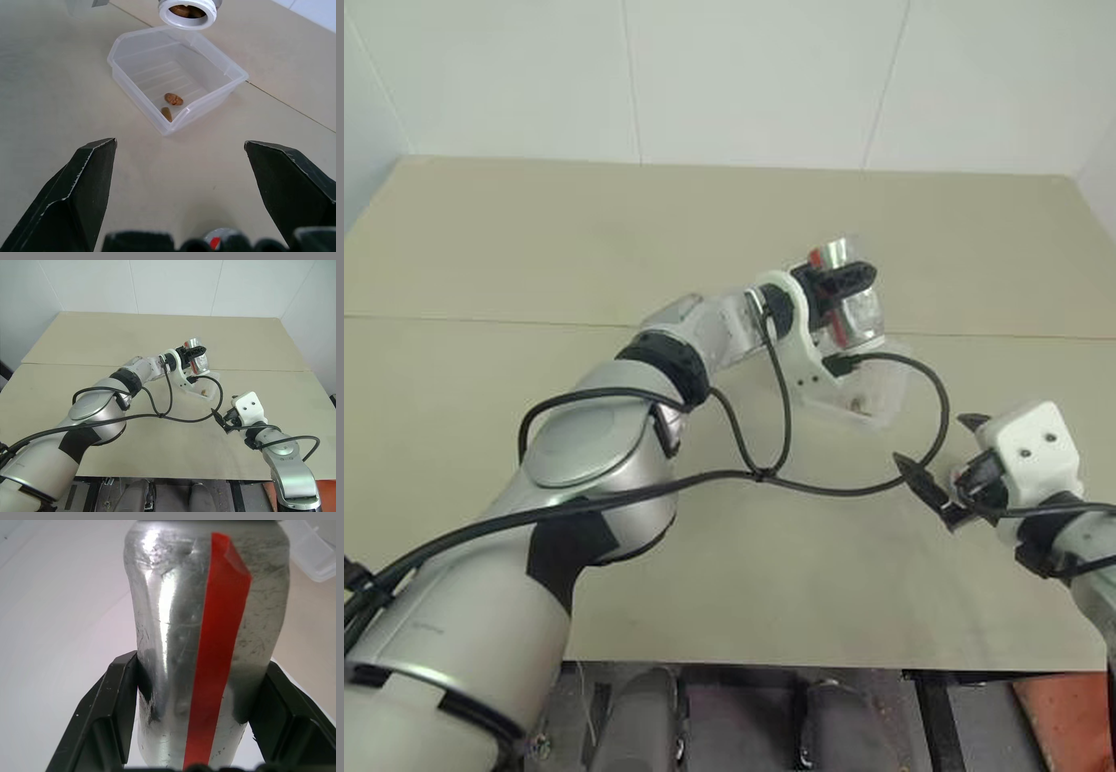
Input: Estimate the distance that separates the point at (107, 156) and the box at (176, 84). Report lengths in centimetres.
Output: About 21.4 cm
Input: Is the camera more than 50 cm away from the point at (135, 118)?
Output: No
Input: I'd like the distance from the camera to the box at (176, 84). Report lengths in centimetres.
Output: About 28.9 cm
